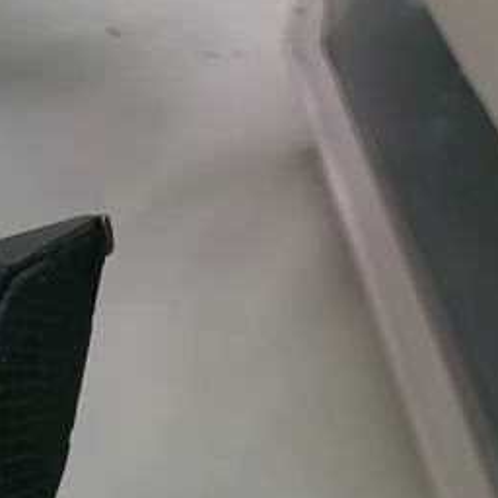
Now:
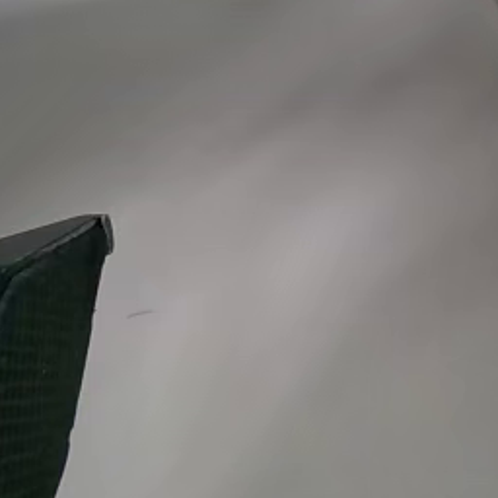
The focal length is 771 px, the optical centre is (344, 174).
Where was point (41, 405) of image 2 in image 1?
on the gripper
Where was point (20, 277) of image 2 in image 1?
on the gripper
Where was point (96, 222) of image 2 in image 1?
on the gripper
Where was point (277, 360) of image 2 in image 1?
out of view
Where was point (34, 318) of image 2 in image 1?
on the gripper
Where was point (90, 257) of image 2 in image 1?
on the gripper
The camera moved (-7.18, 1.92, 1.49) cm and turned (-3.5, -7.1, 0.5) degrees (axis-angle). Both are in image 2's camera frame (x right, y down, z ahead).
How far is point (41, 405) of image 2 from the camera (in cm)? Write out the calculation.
Match in image 1: it moves with the camera, so can't triangulate
Depth by eye ≈ 7.7 cm
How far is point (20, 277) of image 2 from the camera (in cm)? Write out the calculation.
Match in image 1: it moves with the camera, so can't triangulate
Depth by eye ≈ 7.3 cm
